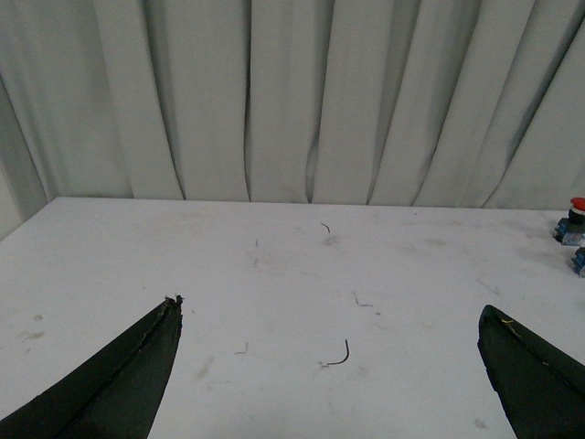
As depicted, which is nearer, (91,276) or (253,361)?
(253,361)

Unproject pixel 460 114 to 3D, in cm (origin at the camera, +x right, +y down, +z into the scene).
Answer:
(26.7, -17.6, 57.8)

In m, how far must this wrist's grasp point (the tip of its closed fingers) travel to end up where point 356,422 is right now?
0.290

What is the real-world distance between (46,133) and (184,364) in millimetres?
481

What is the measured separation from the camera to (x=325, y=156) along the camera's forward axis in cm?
63.1

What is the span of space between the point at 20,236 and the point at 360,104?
58.2cm

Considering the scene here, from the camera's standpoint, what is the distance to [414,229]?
2.108ft

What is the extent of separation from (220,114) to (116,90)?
0.159 meters

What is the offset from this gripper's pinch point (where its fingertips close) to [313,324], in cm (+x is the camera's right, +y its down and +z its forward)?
(1.6, 9.9, 33.9)

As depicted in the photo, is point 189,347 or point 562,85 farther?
point 562,85

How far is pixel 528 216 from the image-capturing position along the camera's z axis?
69.8cm

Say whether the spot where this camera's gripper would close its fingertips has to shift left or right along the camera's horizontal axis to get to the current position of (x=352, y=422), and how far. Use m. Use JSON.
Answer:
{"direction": "right", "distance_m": 0.047}

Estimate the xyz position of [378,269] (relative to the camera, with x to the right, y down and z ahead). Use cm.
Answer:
(12.7, 6.6, 53.9)

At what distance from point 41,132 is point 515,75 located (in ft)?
2.517

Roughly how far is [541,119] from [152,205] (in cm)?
69.2

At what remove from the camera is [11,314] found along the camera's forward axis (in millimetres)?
438

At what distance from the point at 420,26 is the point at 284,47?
195 mm

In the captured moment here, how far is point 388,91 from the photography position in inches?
22.61

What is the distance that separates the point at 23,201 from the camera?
61.4 centimetres

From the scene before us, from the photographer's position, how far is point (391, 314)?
1.515 feet

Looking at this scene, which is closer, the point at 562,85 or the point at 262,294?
the point at 262,294

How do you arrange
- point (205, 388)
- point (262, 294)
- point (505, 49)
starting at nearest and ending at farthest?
point (205, 388), point (262, 294), point (505, 49)

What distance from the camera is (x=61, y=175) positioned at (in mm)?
662

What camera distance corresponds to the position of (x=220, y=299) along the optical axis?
1.552 feet

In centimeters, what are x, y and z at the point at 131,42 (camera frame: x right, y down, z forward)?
(-23.0, -26.0, 51.4)

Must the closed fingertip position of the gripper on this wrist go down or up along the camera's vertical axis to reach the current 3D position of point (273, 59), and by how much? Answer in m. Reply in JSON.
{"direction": "up", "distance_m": 0.265}

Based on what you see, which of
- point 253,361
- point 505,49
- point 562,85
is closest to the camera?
point 253,361
